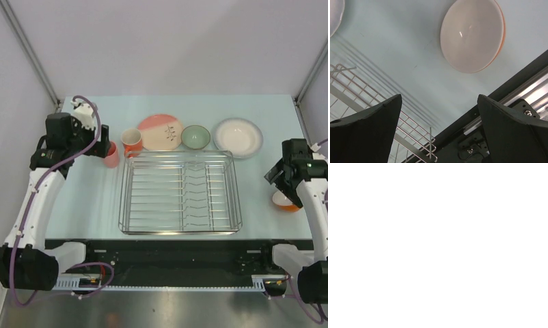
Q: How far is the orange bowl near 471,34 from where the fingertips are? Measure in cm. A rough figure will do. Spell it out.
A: Seventeen centimetres.
